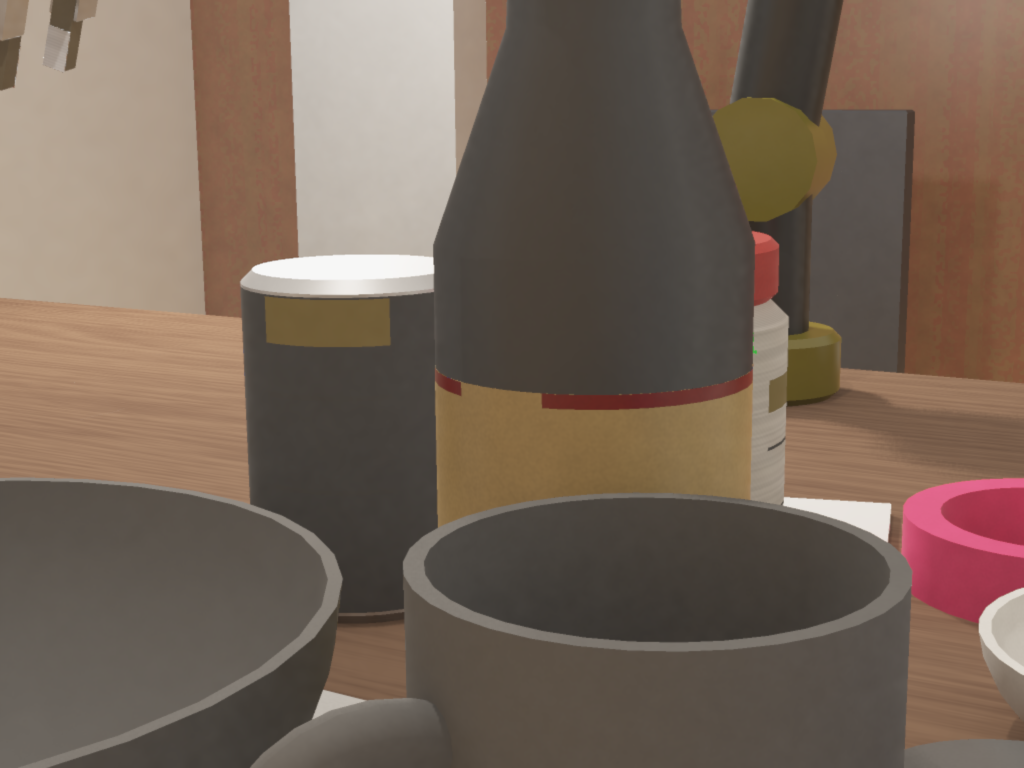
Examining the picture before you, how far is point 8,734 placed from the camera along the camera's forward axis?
37.6cm

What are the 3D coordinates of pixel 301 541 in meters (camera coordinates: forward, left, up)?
(0.346, 0.047, -0.035)

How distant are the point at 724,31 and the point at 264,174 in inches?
53.25

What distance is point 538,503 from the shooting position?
0.252m

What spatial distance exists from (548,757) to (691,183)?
0.112 metres

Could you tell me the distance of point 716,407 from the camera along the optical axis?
10.70 inches

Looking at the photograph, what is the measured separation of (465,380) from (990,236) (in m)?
3.511

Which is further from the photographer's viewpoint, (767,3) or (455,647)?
(767,3)

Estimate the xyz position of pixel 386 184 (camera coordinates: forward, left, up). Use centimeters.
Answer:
(171.7, 14.0, 22.2)

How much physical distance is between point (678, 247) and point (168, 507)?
177 millimetres

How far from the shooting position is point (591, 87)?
26.3 centimetres

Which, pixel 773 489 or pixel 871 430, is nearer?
pixel 773 489

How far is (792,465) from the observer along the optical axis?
0.681 metres

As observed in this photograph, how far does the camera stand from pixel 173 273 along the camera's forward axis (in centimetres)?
428.4

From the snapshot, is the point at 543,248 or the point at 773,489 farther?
the point at 773,489

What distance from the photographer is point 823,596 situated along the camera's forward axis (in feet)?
0.794

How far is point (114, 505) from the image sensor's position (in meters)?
0.392
